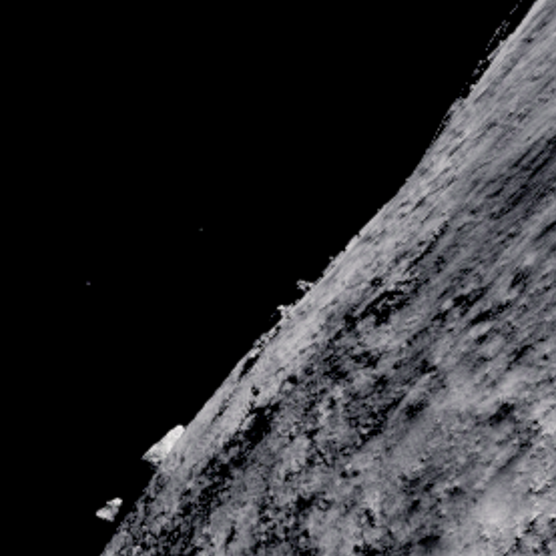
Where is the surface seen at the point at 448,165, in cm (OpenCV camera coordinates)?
(716, -463, 2632)

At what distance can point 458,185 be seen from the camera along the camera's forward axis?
71.4 feet

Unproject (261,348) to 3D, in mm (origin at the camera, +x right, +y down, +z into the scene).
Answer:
(-1043, 5450, 49320)

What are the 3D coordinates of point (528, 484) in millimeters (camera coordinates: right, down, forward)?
(2647, 2171, 6525)

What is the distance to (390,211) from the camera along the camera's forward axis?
3608cm

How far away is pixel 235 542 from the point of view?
772 inches

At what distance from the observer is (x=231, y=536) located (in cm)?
2077

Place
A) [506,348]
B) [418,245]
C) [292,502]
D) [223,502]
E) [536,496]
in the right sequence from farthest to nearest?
[223,502], [418,245], [292,502], [506,348], [536,496]

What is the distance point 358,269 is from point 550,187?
19.3m

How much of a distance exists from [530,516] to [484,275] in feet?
27.1

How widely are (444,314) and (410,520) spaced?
620cm

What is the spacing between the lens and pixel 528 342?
9046 millimetres

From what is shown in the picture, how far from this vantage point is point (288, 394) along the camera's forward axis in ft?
90.8

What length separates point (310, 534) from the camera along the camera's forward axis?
44.9 feet

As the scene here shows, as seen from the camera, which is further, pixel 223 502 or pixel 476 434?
pixel 223 502

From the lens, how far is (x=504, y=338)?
10.1 m

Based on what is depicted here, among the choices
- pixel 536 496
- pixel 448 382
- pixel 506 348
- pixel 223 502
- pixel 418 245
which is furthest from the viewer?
pixel 223 502

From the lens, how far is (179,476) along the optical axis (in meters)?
43.7

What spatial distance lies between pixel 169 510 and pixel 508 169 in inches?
1228

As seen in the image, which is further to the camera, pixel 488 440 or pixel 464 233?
pixel 464 233

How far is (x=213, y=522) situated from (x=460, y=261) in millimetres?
15847

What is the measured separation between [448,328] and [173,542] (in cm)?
2424

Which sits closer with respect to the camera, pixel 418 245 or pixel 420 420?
pixel 420 420
